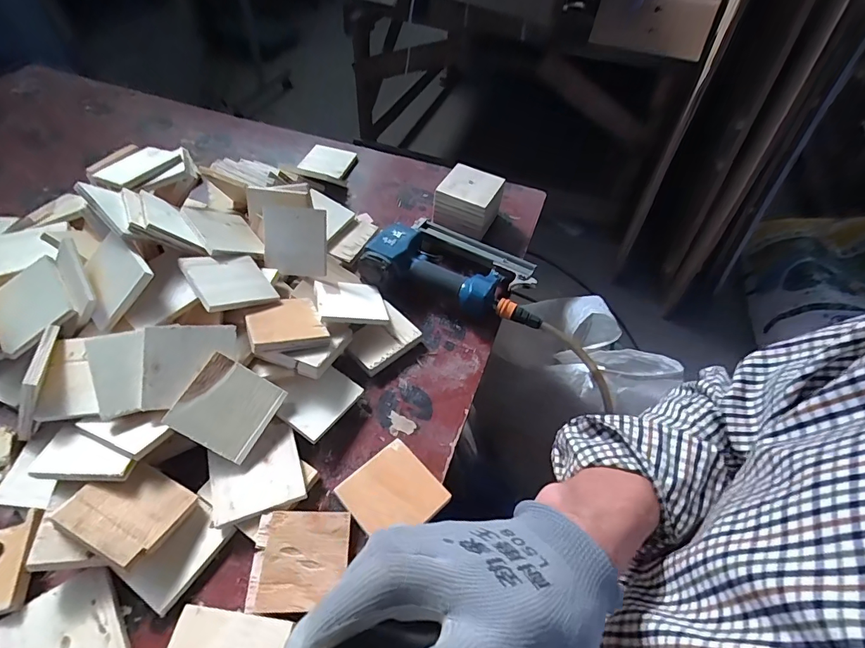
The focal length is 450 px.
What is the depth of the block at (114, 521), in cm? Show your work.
Edges: (162, 473), (89, 550)
Actual span ≈ 10.2 cm
Apparent span = √((162 − 89)² + (550 − 473)²) = 106 px
Depth = focal length × actual span ÷ apparent span = 450 × 10.2 ÷ 106 = 43.3 cm
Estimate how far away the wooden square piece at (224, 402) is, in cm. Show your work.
Edges: (248, 369), (199, 445)
Actual span ≈ 9.8 cm
Apparent span = √((248 − 199)² + (445 − 369)²) = 90 px
Depth = focal length × actual span ÷ apparent span = 450 × 9.8 ÷ 90 = 49.0 cm
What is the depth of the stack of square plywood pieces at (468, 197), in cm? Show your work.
Edges: (478, 169), (456, 231)
Actual span ≈ 11.1 cm
Apparent span = √((478 − 456)² + (231 − 169)²) = 66 px
Depth = focal length × actual span ÷ apparent span = 450 × 11.1 ÷ 66 = 75.7 cm
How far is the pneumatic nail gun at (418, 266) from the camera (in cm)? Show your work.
Edges: (356, 264), (539, 317)
Actual span ≈ 28.3 cm
Apparent span = √((539 − 356)² + (317 − 264)²) = 191 px
Depth = focal length × actual span ÷ apparent span = 450 × 28.3 ÷ 191 = 66.7 cm
